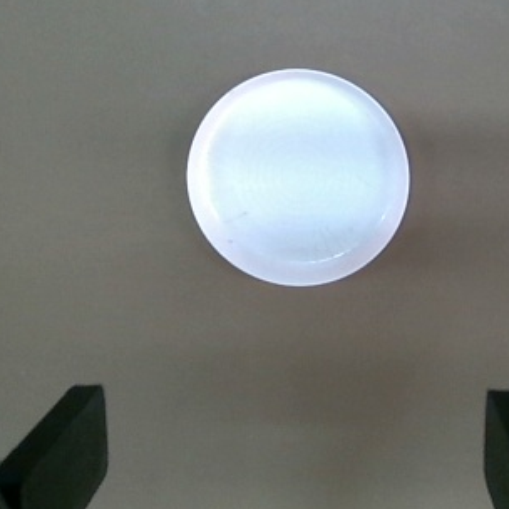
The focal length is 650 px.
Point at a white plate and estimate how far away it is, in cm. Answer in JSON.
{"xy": [297, 163], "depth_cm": 55.3}
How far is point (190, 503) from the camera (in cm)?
62.4
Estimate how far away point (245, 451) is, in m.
0.61
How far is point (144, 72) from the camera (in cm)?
54.1
